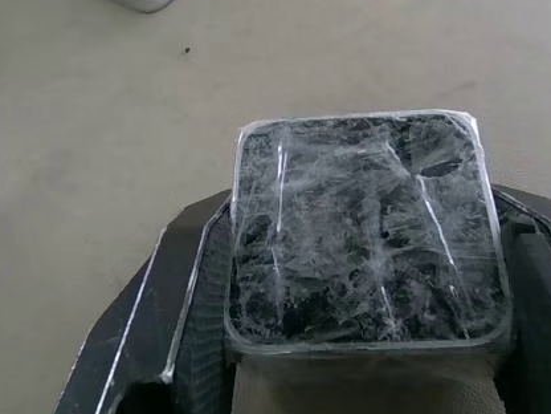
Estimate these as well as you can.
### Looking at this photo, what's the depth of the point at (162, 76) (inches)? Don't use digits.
six inches

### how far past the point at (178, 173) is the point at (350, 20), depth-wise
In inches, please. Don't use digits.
one inch

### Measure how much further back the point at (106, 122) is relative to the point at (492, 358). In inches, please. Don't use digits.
three inches

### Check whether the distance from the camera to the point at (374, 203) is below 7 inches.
yes

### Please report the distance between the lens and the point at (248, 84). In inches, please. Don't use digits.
six inches

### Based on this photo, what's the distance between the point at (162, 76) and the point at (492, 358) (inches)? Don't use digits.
five inches

